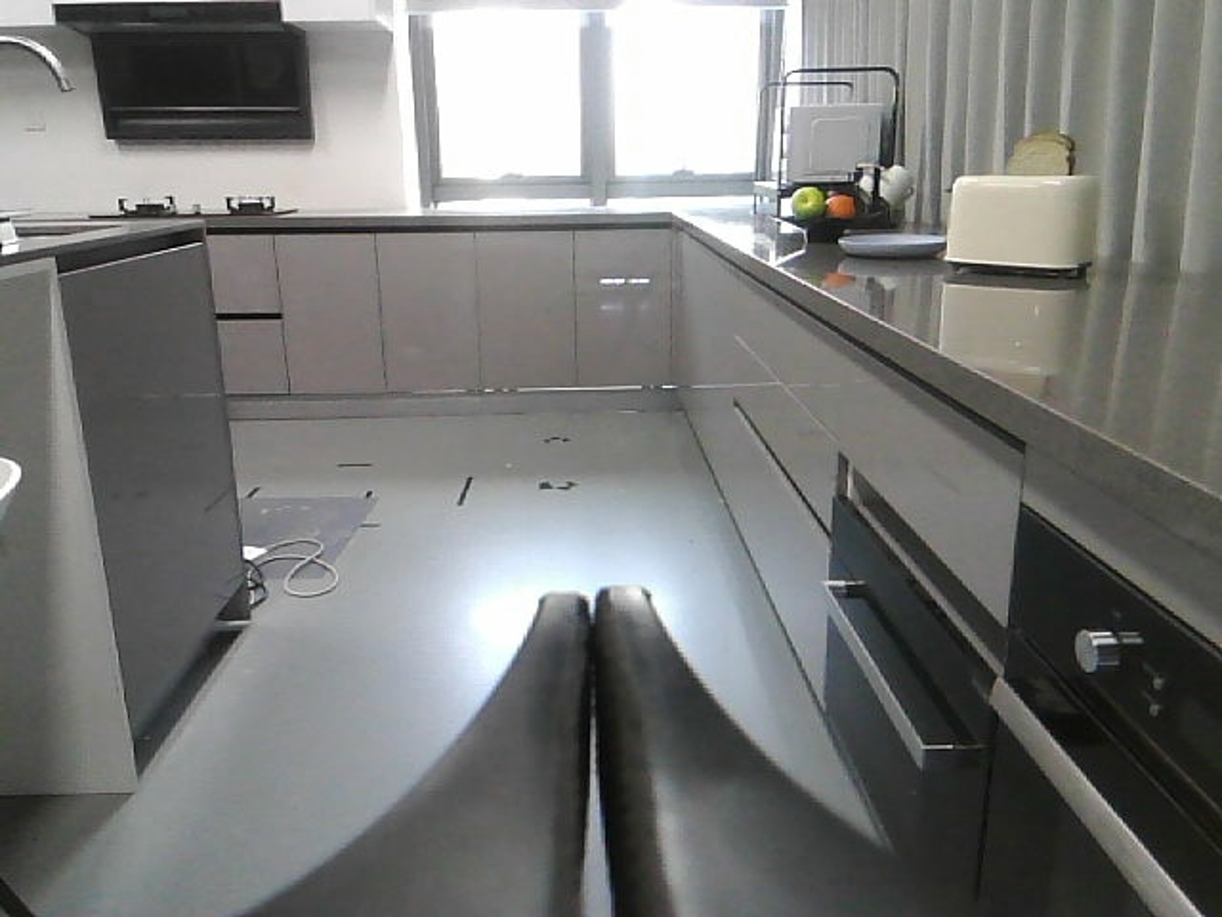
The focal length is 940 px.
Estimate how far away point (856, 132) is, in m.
2.98
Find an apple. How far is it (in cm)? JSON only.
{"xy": [808, 199], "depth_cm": 222.1}
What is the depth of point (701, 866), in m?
0.06
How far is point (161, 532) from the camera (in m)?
1.77
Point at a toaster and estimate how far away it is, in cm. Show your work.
Pixel: (1020, 224)
Endpoints: (1020, 272), (1024, 176)
Size in the image = sqrt((1024 - 1020)^2 + (272 - 176)^2) = 96 px
Physical size: about 14.9 cm
Depth = focal length * physical size / size in the image = 940 * 14.9 / 96 = 145.9 cm
